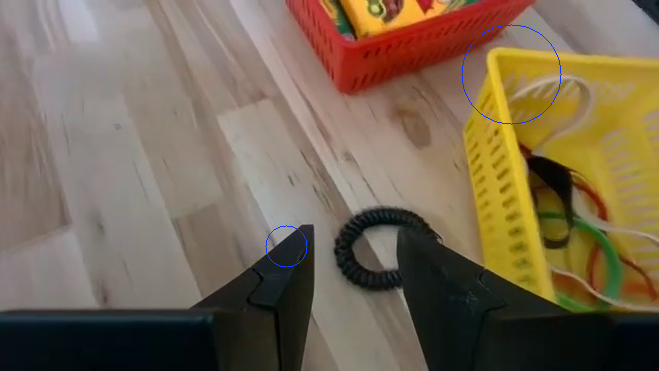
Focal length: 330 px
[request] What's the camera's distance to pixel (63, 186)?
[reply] 6.9 inches
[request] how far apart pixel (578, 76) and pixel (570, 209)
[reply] 2.8 inches
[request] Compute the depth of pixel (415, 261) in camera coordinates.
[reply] 3.6 inches
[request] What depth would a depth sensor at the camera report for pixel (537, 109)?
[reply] 7.6 inches
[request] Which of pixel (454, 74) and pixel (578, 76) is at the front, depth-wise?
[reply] pixel (578, 76)
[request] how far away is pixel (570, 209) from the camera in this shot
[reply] 7.0 inches
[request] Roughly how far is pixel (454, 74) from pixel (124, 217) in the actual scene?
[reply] 8.8 inches
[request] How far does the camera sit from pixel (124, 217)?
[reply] 6.8 inches
